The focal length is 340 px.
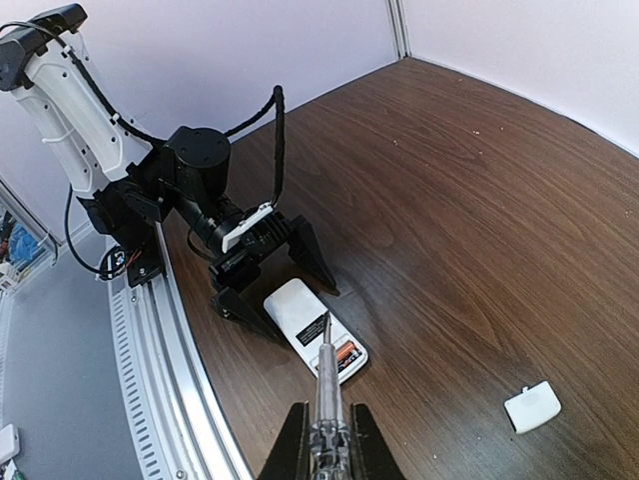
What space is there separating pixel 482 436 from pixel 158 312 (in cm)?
42.6

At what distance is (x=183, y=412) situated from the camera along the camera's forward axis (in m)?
0.33

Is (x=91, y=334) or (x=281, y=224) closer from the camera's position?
(x=281, y=224)

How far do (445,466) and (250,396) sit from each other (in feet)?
0.68

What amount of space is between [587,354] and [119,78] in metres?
0.83

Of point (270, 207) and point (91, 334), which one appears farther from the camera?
point (91, 334)

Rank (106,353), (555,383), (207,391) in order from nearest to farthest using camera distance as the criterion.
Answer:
(555,383) → (207,391) → (106,353)

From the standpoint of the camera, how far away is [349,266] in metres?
0.40

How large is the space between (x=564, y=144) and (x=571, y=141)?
0.02 metres

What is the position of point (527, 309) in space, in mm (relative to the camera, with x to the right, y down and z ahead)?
(213, 75, 307)

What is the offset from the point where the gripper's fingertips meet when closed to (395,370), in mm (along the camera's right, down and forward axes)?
(68, 74, 216)

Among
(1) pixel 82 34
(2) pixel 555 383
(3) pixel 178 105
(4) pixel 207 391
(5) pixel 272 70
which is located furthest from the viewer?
(5) pixel 272 70

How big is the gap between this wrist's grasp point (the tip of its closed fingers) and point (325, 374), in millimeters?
17

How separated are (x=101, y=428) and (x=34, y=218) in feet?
1.69

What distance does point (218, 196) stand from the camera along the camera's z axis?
1.155 ft

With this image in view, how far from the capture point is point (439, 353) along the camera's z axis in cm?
30.8

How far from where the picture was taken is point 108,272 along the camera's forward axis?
0.49m

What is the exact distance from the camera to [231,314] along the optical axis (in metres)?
0.35

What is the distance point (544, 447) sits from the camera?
0.22 m

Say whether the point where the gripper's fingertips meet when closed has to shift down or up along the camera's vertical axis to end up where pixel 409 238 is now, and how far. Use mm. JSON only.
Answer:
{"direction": "up", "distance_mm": 54}

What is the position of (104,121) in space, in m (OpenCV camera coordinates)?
(-0.239, -0.126, 0.300)

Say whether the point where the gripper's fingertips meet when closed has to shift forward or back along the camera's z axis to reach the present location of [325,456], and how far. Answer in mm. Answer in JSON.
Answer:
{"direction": "back", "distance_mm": 27}

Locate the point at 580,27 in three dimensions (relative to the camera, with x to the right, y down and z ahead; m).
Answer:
(0.424, -0.348, 0.372)

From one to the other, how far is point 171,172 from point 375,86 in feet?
1.74

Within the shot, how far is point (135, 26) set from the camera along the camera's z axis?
481 mm

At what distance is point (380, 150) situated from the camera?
53.5cm

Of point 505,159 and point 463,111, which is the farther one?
point 463,111
